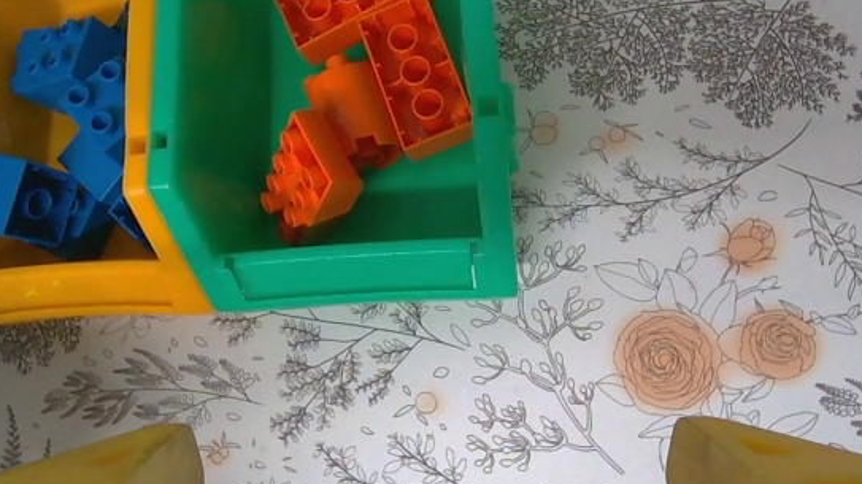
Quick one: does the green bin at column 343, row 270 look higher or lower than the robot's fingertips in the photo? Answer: higher
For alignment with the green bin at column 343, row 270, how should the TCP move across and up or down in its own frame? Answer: left: 0.031 m; down: 0.044 m
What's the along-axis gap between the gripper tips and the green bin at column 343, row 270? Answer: about 0.130 m
